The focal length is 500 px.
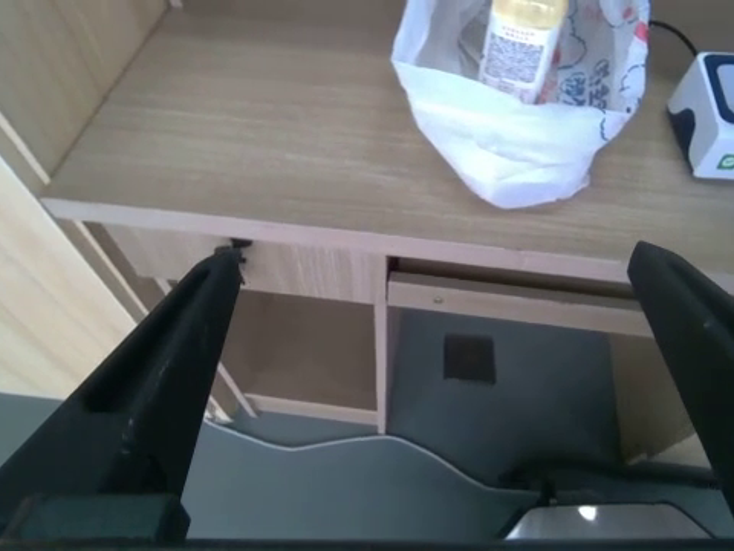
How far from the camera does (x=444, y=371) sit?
1083 mm

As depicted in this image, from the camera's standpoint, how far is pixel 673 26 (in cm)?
61.5

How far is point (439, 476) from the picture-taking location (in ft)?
3.158

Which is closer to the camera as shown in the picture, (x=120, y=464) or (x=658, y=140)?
(x=120, y=464)

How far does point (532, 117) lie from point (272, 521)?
84.3 cm

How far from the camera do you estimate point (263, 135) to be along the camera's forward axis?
0.491 m

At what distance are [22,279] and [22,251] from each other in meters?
0.068

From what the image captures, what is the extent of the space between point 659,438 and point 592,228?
603 mm

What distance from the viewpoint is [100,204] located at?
0.445 meters

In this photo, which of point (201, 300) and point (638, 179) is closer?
point (201, 300)

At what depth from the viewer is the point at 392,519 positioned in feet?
3.023

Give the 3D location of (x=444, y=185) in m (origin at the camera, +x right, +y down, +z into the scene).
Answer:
(0.071, -0.081, 0.454)

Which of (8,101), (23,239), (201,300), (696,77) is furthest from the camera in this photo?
(23,239)

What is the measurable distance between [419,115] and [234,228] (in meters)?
0.186

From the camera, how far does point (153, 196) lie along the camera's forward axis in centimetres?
44.8

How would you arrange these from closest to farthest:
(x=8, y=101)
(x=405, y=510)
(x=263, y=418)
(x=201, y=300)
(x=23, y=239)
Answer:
(x=201, y=300), (x=8, y=101), (x=23, y=239), (x=405, y=510), (x=263, y=418)

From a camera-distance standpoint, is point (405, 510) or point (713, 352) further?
point (405, 510)

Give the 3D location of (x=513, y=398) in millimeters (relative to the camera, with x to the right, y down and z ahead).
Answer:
(311, 262, 1048)

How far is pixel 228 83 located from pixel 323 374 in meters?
0.576

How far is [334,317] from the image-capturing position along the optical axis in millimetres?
1023

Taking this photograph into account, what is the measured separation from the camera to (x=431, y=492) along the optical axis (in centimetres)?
94.6

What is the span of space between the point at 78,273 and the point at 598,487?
3.112 ft

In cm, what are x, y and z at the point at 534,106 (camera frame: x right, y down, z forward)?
(13.5, -13.6, 40.0)
